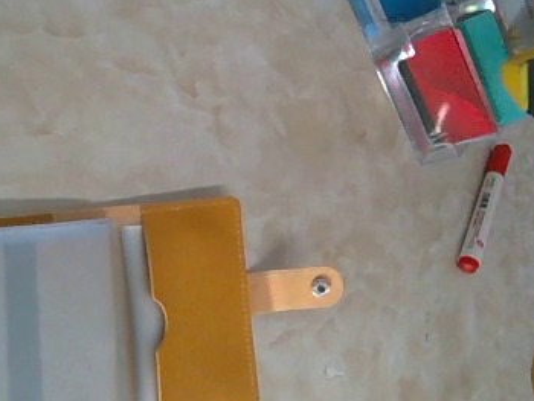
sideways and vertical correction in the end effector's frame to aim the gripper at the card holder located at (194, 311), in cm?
1.8 centimeters left, 12.7 centimeters down
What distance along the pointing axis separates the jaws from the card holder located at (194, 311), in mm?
142 millimeters
